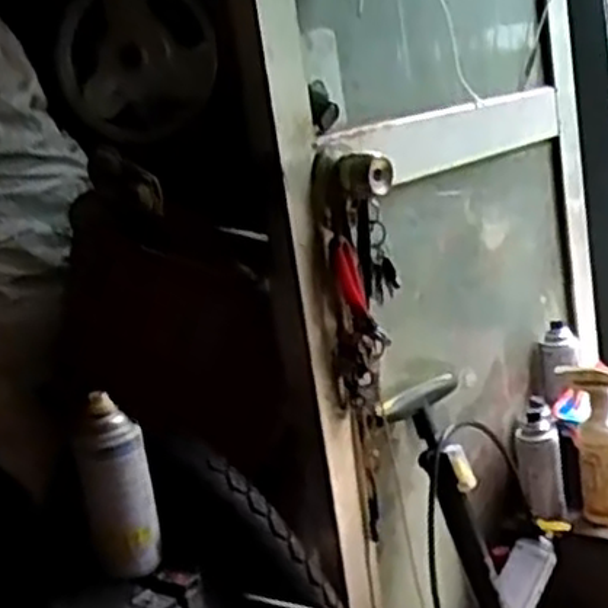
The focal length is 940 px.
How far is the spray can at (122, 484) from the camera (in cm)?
90.3
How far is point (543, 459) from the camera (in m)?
1.35
